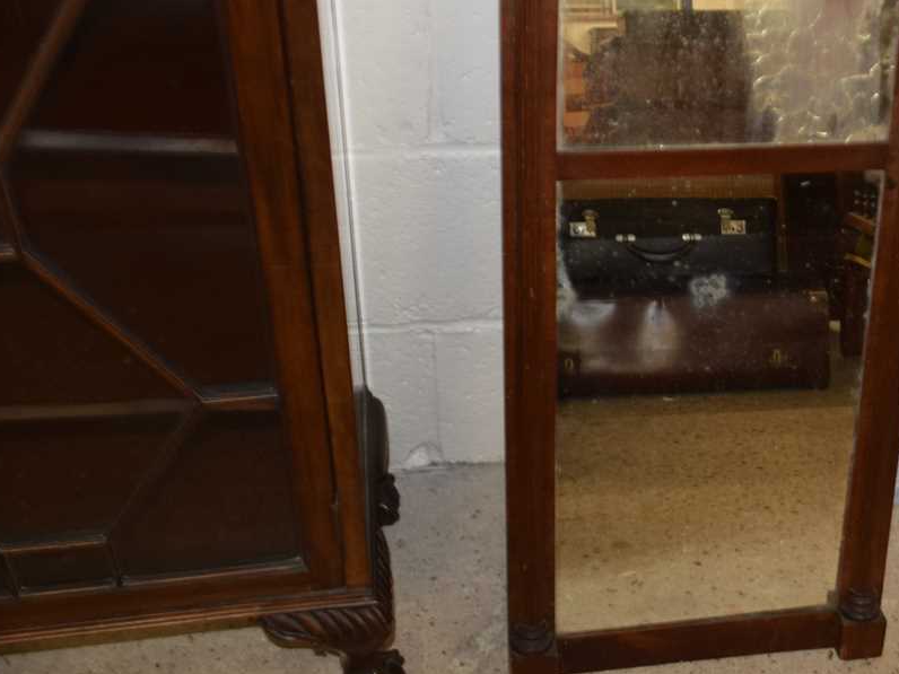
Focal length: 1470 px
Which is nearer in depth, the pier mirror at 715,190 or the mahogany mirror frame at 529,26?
It's the mahogany mirror frame.
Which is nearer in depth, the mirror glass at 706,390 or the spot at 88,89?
It's the spot at 88,89.
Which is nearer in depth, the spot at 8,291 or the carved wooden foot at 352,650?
It's the spot at 8,291.
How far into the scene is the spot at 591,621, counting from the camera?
It's 167.8 cm away.
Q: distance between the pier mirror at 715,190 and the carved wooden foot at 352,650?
That's roughly 62.5 cm.
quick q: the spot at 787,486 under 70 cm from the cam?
no
